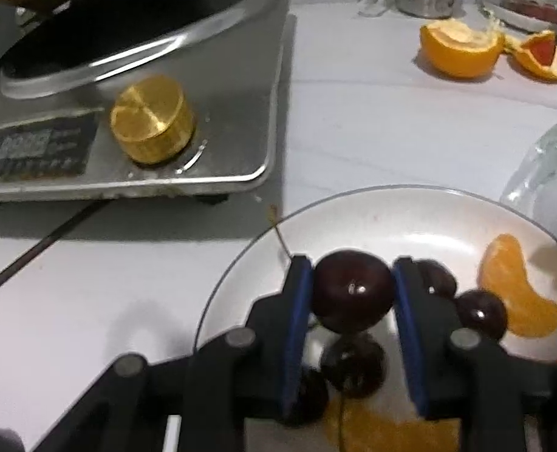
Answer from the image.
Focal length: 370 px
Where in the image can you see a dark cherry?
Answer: [353, 289]
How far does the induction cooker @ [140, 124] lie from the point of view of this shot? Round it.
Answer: 15 cm
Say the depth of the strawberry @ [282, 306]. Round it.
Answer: no strawberry visible
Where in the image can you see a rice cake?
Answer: no rice cake in view
